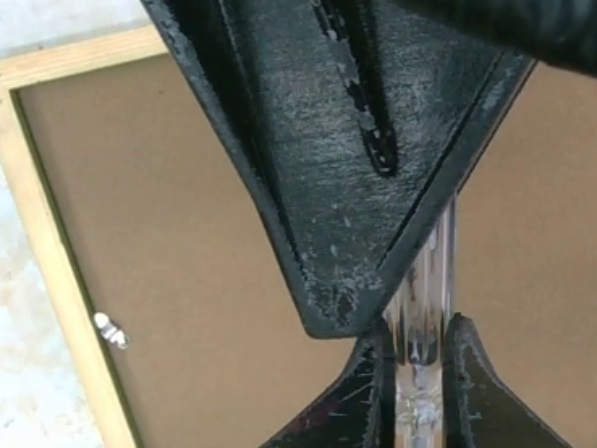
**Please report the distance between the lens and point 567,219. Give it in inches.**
That's 16.1 in.

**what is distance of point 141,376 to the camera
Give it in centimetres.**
The depth is 40.8 cm.

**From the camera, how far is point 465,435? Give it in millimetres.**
Its depth is about 82 mm.

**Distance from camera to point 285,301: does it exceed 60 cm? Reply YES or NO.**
NO.

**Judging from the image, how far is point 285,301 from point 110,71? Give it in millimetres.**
It's about 152 mm.

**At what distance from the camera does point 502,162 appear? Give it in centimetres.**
Somewhere near 40.3 cm.

